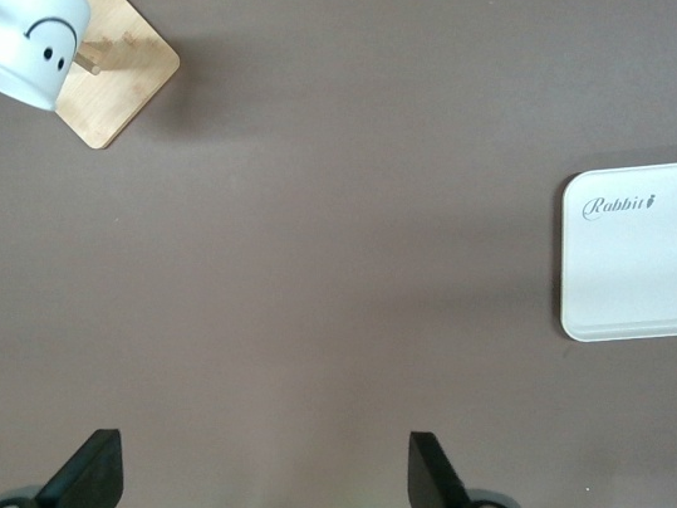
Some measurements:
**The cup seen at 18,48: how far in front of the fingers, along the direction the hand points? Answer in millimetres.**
189 mm

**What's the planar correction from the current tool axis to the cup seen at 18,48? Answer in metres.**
left by 0.184 m, then up by 0.202 m

